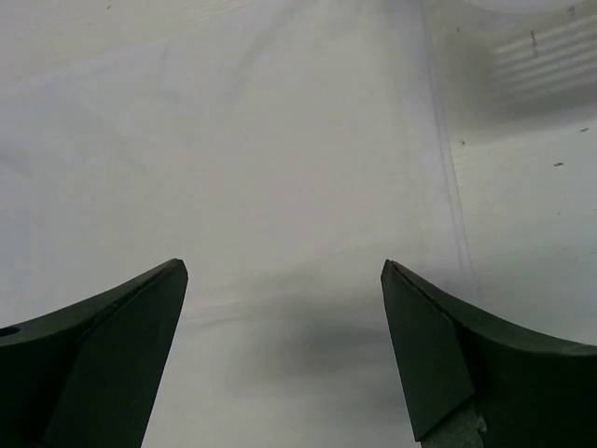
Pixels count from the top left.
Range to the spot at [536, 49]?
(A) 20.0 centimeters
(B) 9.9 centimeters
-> A
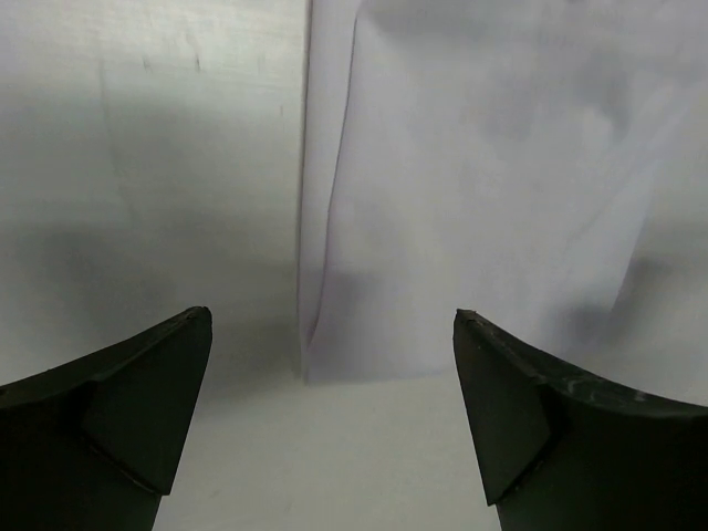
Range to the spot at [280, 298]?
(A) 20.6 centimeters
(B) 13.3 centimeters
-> A
